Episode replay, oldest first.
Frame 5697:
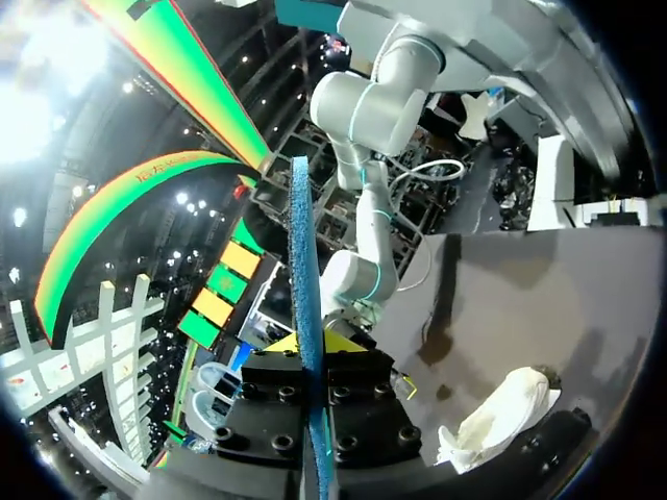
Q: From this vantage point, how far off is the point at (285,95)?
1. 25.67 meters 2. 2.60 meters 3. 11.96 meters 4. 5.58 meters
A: 4. 5.58 meters
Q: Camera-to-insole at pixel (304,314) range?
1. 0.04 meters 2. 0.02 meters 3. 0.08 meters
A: 3. 0.08 meters
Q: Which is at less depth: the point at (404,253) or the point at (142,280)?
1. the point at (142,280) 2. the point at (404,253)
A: 2. the point at (404,253)
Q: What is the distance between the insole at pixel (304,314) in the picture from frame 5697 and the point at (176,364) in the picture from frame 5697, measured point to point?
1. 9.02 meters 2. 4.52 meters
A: 1. 9.02 meters
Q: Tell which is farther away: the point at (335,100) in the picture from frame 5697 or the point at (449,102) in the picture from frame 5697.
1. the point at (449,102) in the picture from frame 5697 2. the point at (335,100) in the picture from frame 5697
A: 1. the point at (449,102) in the picture from frame 5697
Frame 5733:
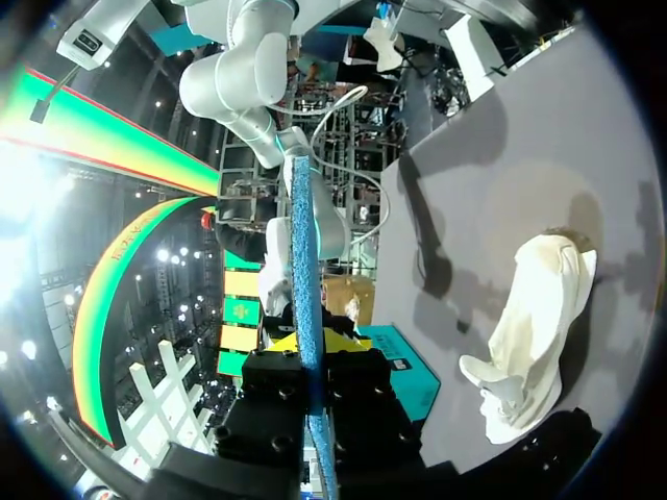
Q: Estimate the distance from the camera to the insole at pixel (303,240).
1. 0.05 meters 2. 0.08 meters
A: 2. 0.08 meters
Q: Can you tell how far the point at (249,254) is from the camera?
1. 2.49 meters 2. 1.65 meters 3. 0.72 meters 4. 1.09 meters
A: 1. 2.49 meters
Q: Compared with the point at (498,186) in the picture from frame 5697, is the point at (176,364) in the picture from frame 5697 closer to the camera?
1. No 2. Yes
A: 1. No
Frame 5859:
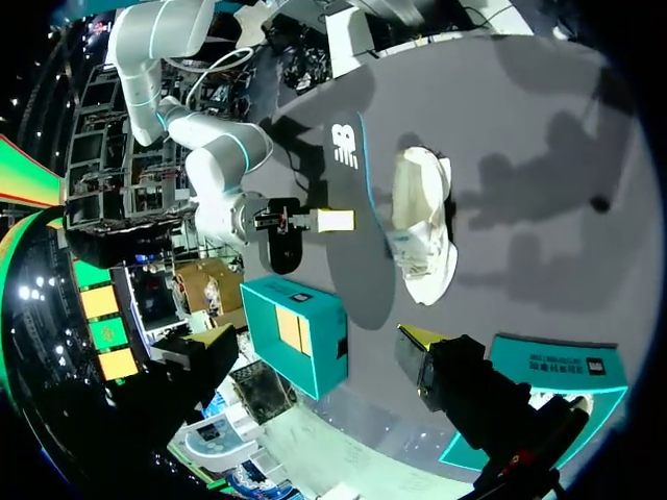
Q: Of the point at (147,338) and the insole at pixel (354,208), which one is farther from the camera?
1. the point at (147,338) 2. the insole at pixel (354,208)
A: 1. the point at (147,338)
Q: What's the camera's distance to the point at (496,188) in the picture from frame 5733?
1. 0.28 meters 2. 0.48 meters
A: 1. 0.28 meters
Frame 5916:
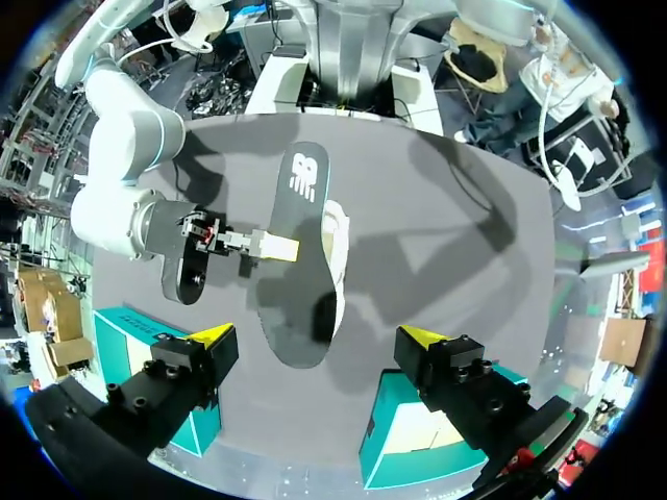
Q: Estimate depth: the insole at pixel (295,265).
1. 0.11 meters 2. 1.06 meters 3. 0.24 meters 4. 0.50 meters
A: 3. 0.24 meters
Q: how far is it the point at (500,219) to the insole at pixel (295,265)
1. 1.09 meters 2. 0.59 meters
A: 2. 0.59 meters
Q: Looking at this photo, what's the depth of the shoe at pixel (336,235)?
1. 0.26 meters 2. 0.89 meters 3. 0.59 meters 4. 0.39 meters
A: 4. 0.39 meters
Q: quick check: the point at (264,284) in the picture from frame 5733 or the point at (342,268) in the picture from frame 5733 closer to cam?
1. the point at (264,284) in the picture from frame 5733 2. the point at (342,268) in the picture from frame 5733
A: 1. the point at (264,284) in the picture from frame 5733
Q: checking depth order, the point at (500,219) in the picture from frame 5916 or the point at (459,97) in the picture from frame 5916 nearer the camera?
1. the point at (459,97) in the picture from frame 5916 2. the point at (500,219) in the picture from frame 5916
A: 2. the point at (500,219) in the picture from frame 5916
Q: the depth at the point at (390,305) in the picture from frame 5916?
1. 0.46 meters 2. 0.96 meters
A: 1. 0.46 meters
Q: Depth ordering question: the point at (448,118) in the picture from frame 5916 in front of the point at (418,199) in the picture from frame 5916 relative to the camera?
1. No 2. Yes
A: 1. No
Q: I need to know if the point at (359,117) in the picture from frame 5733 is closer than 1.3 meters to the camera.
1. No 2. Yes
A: 1. No
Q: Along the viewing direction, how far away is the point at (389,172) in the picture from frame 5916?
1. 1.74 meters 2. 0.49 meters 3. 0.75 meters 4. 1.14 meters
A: 2. 0.49 meters
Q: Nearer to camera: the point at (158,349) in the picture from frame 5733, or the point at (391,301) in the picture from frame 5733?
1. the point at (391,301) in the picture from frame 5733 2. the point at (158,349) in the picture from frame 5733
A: 1. the point at (391,301) in the picture from frame 5733
